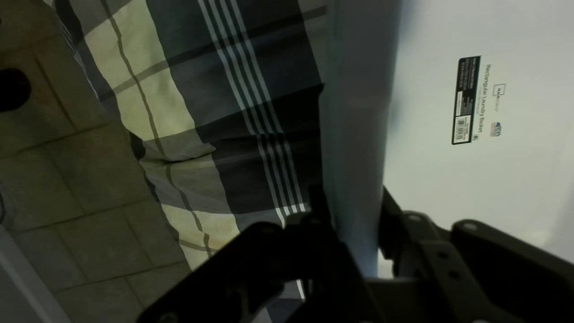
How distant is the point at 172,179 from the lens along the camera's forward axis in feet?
1.443

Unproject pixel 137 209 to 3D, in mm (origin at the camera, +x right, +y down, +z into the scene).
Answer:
(-571, 171, 1237)

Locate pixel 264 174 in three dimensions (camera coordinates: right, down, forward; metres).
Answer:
(-0.031, 0.013, 0.406)

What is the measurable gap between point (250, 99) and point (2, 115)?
1187 mm

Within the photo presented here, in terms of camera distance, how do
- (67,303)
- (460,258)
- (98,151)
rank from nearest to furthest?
(460,258) < (98,151) < (67,303)

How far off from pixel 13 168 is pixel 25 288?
20.63 inches

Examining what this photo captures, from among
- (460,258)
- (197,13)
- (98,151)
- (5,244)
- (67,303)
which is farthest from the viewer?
(67,303)

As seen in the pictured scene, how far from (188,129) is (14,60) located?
1.024 m

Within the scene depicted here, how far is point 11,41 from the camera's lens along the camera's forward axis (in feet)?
3.332

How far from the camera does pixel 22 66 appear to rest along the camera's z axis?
1043mm

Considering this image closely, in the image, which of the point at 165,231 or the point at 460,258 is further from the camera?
the point at 165,231

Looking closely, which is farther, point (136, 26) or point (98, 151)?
point (98, 151)

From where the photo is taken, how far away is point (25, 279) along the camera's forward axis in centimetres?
134.7

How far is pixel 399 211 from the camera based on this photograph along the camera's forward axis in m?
0.140

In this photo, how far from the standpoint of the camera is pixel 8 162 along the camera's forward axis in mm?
1178

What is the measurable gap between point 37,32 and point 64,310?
3.867ft

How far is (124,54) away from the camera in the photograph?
0.396m

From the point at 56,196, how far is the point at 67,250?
9.88 inches

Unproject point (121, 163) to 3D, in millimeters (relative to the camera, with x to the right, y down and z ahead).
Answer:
(-594, -2, 1163)

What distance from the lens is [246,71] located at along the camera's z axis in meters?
0.358

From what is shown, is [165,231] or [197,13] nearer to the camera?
[197,13]

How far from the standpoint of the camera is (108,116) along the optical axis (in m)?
1.098

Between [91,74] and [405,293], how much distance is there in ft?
1.681
